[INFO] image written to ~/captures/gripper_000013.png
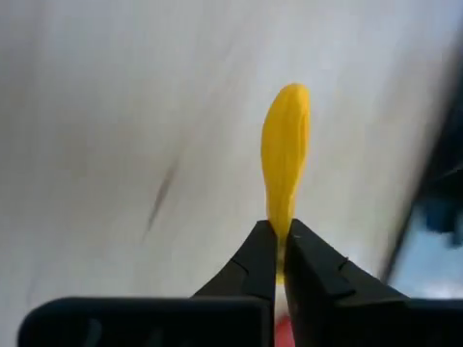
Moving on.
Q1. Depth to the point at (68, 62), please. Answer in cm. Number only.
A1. 10.2

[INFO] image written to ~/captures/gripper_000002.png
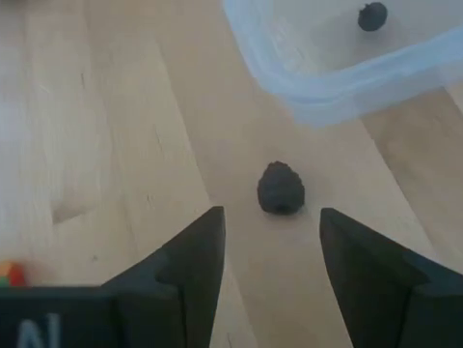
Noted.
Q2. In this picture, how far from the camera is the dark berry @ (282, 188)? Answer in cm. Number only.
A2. 15.0

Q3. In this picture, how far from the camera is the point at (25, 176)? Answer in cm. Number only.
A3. 19.9

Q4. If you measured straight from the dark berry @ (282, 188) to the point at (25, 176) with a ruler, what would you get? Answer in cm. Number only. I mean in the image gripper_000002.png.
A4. 15.9

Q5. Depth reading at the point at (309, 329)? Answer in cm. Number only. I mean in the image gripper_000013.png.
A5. 6.4

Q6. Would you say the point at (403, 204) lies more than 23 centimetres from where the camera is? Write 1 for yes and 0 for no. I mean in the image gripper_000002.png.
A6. 0

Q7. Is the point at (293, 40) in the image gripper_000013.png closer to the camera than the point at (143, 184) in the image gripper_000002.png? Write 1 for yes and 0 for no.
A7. 1

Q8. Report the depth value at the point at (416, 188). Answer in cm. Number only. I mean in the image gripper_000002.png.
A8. 14.4

